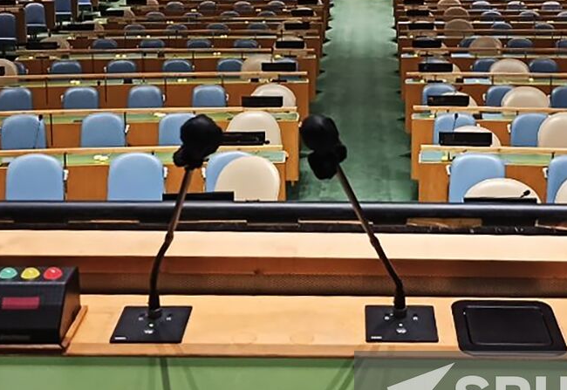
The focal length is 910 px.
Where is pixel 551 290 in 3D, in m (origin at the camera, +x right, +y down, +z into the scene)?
(0.54, 0.19, 1.80)

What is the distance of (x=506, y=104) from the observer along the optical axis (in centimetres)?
620

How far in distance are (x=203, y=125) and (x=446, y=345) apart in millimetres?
586

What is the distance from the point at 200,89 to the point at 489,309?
5094 millimetres

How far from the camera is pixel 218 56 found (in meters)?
8.35

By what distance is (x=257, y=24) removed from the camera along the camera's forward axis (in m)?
9.87

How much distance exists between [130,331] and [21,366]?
19 centimetres

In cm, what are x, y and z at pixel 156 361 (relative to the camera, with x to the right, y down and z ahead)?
(-22, 29, 161)

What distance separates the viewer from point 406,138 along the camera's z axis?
7.44 meters

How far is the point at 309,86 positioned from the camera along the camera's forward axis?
792 cm

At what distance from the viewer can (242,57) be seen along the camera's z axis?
27.1 ft

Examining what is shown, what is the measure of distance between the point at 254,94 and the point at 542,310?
15.3 ft

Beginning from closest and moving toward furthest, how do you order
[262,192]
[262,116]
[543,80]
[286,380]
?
[286,380], [262,192], [262,116], [543,80]

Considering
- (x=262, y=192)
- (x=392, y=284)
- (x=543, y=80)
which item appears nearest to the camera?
(x=392, y=284)

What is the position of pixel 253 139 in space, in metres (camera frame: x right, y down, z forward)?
(-0.07, -0.13, 2.05)

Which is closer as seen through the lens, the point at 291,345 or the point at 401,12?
the point at 291,345

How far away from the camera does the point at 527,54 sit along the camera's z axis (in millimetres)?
8119

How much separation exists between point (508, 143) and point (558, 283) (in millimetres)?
3948

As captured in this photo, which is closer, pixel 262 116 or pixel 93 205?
pixel 93 205

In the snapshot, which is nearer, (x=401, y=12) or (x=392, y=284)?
(x=392, y=284)

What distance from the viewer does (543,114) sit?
5533 mm

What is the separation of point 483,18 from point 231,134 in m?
8.91

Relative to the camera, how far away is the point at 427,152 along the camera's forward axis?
5.20m
